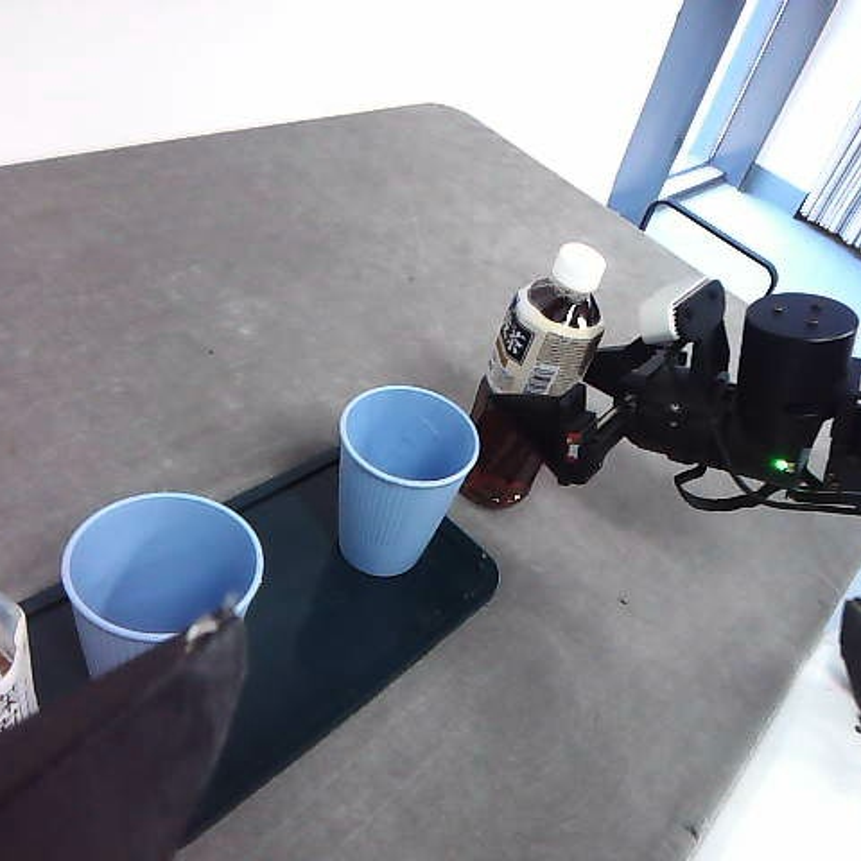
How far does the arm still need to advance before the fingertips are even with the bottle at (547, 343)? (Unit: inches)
16.0

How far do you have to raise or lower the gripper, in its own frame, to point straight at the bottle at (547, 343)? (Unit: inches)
2.3 down

